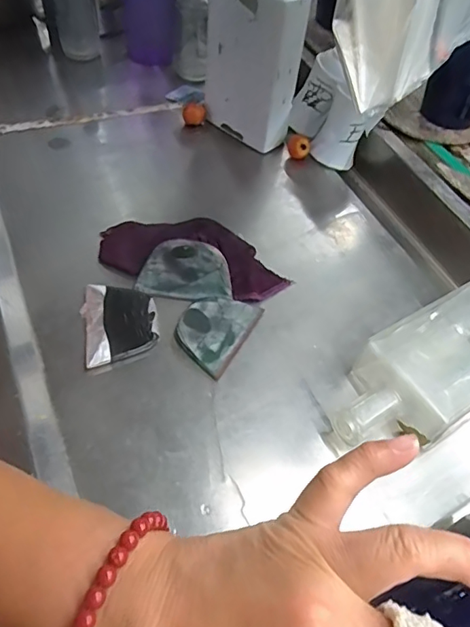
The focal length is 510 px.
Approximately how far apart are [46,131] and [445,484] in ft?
1.868

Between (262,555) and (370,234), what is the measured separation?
0.427 m

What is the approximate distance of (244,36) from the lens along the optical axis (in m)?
0.549

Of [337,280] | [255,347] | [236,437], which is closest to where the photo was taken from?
[236,437]

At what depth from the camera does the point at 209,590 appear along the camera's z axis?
0.186 m

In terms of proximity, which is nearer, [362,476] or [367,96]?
[362,476]

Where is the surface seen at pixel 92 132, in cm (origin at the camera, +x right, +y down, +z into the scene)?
(-17.7, -22.4, 63.0)

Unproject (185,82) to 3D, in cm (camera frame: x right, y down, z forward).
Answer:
(-6.9, -31.8, 69.9)

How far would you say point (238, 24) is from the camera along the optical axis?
54.3 cm

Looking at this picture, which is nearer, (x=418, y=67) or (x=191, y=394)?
(x=191, y=394)

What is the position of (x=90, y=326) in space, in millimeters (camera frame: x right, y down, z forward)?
(-122, 11, 433)

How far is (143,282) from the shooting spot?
46.7 cm

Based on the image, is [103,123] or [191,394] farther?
[103,123]

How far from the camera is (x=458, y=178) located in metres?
0.564

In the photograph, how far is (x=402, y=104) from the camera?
2.030 ft

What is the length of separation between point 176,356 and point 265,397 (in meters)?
0.082

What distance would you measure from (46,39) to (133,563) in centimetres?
82.7

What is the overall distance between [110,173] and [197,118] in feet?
0.455

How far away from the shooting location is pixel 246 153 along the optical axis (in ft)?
2.077

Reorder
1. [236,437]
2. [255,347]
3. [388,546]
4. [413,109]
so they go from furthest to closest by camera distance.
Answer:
[413,109]
[255,347]
[236,437]
[388,546]

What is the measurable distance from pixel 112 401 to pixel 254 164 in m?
0.359

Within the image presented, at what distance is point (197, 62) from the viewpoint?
28.48 inches

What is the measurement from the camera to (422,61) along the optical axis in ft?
1.522
